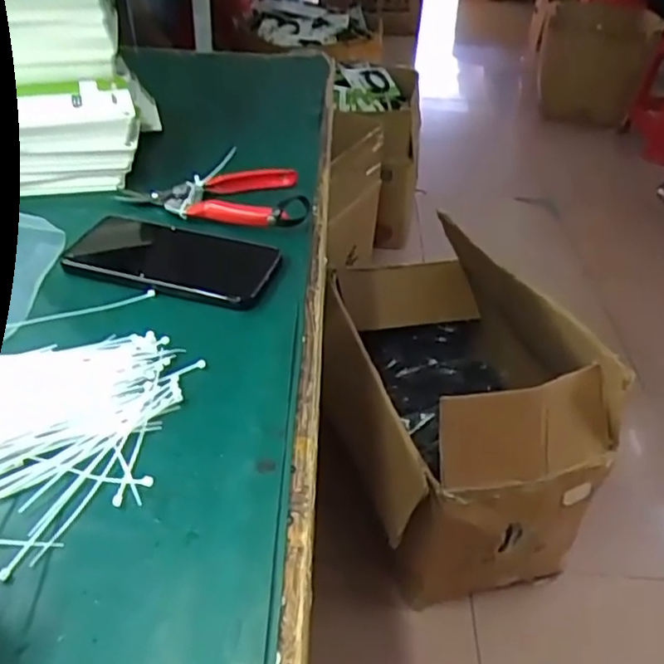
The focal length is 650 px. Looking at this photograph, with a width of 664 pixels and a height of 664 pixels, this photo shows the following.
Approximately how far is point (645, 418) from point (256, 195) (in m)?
1.28

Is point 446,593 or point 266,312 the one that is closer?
point 266,312

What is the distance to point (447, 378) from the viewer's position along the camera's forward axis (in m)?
1.32

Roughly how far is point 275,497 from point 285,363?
10.4 cm

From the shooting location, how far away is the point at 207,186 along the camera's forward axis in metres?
0.59

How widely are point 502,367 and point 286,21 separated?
1.25 metres

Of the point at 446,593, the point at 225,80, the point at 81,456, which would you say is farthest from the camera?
the point at 446,593

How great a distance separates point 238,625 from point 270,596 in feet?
0.06

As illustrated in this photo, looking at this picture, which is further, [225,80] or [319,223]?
[225,80]

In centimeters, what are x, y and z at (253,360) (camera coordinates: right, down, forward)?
(-5.1, 1.9, 42.5)

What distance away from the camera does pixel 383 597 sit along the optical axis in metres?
1.08

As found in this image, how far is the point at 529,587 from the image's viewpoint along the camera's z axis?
1.12 metres

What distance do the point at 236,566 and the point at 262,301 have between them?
0.21m

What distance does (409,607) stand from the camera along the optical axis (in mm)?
1083

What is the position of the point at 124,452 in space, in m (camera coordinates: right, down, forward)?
(-0.115, 0.067, 0.360)

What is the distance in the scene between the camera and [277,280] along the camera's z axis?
48.8 centimetres

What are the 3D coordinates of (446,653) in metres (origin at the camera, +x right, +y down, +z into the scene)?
(0.185, 0.517, 1.043)

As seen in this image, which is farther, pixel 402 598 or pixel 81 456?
pixel 402 598

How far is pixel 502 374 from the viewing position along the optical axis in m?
1.34

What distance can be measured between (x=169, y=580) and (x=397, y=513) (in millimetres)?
697

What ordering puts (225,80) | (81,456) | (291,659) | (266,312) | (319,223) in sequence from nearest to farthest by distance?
1. (291,659)
2. (81,456)
3. (266,312)
4. (319,223)
5. (225,80)

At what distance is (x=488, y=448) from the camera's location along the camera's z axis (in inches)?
35.25

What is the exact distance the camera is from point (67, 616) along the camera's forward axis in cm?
29.1
